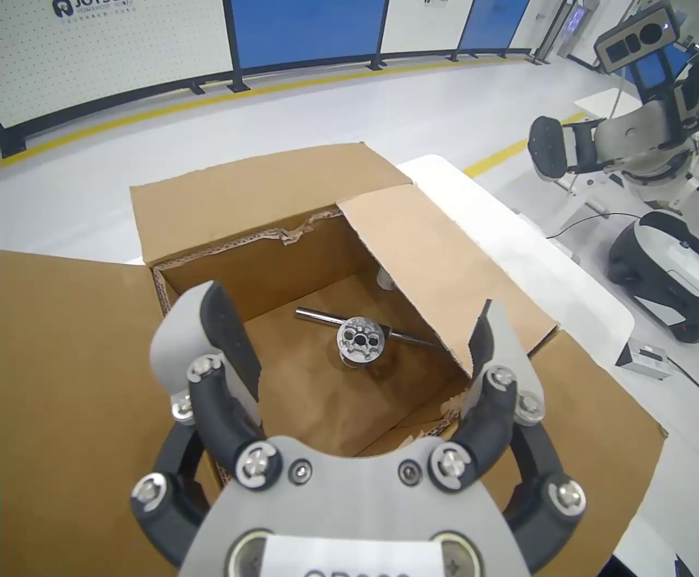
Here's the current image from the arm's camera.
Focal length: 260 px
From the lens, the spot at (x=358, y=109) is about 2.1 m away.
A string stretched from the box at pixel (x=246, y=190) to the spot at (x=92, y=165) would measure 1.8 m.
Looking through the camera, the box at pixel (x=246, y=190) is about 0.3 m away.
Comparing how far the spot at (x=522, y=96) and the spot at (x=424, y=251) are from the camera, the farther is the spot at (x=522, y=96).
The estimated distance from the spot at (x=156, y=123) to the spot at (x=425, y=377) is 2.2 m.
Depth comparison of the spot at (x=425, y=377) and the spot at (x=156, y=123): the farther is the spot at (x=156, y=123).
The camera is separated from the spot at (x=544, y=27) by 3.3 m.
